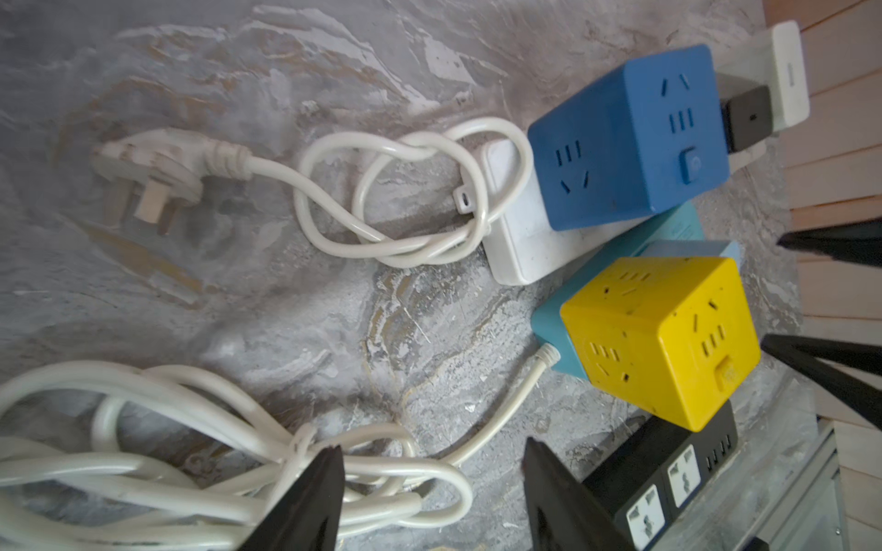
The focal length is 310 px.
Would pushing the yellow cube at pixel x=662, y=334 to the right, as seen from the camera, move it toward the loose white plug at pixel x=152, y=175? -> No.
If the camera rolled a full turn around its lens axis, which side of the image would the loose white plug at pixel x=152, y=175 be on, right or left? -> Left.
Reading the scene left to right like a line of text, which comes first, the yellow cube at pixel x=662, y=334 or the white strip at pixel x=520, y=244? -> The white strip.
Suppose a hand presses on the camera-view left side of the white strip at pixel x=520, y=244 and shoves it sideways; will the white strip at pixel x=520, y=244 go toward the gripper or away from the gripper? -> Away from the gripper.
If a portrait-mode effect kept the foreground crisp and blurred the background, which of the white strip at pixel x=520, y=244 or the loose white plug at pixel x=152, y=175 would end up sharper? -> The loose white plug.
